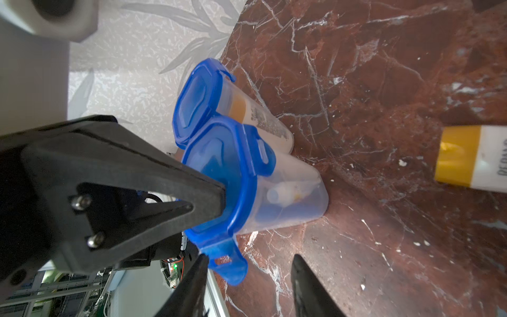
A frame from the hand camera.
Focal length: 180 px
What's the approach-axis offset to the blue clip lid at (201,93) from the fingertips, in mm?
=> 119 mm along the approach axis.
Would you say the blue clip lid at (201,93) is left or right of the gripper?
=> I'm going with left.
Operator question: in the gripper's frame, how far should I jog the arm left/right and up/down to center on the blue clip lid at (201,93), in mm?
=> It's 46 mm to the left and 64 mm up in the gripper's frame.
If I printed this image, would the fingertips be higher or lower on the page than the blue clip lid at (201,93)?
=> The fingertips are lower in the image.
